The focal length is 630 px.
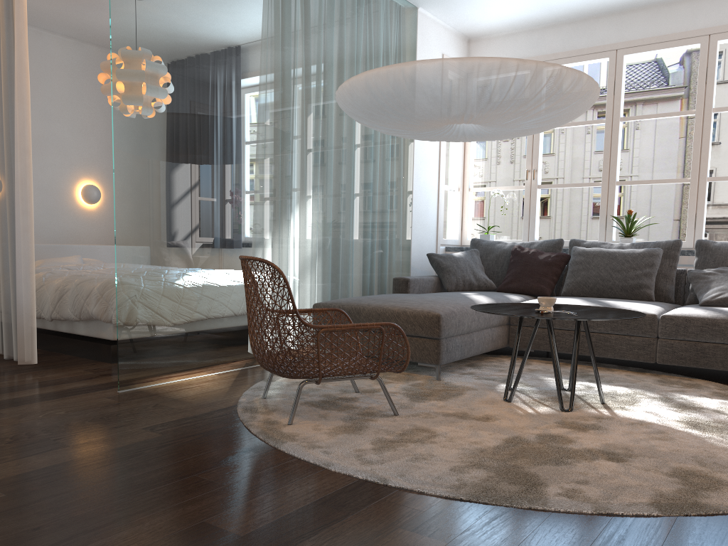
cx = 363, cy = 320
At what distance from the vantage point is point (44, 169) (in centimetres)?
611

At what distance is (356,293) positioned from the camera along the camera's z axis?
16.0ft

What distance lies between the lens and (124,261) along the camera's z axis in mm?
3209

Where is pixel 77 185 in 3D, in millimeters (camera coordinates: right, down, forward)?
(-2917, -1374, 6393)

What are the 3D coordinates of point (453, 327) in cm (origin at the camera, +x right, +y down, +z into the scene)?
(53, 4, 372)

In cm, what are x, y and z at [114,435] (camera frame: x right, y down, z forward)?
(-99, 46, 250)

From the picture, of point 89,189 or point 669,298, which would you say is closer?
point 669,298

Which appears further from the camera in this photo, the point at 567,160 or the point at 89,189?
the point at 567,160

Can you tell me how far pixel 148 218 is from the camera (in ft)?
10.8

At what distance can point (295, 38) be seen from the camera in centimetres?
410

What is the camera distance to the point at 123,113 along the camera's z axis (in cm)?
314

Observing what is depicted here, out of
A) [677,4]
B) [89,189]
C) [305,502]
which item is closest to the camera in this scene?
[305,502]

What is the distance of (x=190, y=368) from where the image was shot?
11.8 feet

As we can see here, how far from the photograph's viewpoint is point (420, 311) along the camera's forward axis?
3.71m

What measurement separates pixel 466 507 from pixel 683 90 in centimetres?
6126

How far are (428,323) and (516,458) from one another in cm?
144

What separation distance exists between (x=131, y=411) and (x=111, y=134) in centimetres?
476

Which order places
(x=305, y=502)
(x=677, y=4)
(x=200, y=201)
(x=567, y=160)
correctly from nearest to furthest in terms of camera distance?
(x=305, y=502), (x=200, y=201), (x=677, y=4), (x=567, y=160)

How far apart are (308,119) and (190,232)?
1289 millimetres

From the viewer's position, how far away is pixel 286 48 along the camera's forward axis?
13.3 feet

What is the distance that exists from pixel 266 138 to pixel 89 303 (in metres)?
1.54

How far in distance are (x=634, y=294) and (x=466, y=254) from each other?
4.59 ft

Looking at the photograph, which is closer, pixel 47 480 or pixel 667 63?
pixel 47 480
